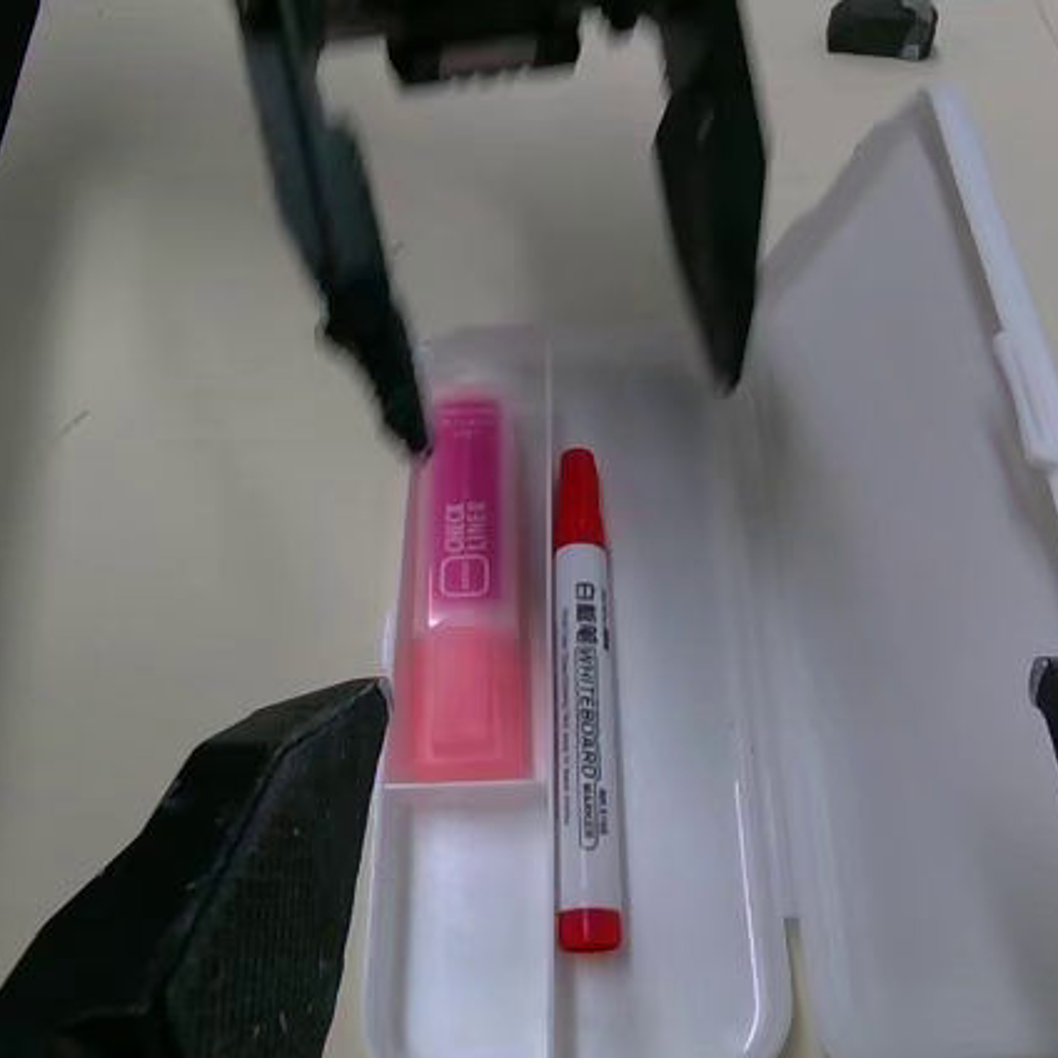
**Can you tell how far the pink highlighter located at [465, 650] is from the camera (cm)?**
Maybe 22.7 cm.

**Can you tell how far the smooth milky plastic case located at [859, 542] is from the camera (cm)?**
Maybe 21.3 cm.

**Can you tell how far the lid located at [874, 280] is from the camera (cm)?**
Maybe 21.5 cm.

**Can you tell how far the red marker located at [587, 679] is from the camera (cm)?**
Maybe 23.4 cm.

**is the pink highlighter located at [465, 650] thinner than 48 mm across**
Yes.

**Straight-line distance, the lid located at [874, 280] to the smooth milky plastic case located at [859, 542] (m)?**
I'd say 0.058 m.

